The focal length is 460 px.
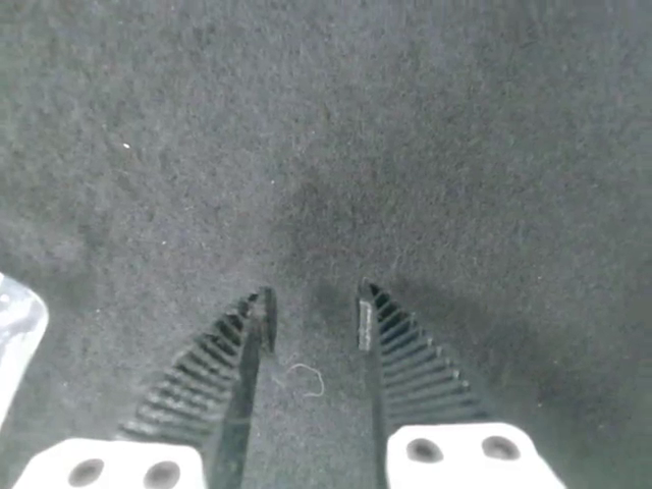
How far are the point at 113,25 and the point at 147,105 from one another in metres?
0.023

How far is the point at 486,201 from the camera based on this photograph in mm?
137

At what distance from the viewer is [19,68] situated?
0.428 ft

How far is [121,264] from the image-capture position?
13.7 cm

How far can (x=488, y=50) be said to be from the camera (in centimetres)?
13.3

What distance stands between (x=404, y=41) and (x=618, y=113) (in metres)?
0.066

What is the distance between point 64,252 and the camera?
0.136 metres

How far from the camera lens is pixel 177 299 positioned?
0.453 ft

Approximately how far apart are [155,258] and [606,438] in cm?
15.1

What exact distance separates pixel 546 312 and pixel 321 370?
7.1cm

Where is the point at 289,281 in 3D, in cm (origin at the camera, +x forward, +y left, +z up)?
(13.8, 0.9, -1.3)

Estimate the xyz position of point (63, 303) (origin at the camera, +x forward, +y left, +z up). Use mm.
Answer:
(137, 76, -19)

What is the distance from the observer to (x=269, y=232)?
13.7 centimetres

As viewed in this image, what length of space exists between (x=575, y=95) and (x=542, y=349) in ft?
0.250

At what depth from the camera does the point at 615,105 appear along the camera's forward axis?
135 mm

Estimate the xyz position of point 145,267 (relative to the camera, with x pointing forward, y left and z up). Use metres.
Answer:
(0.137, 0.052, -0.009)

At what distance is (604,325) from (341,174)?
9.2cm

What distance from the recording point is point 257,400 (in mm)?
142
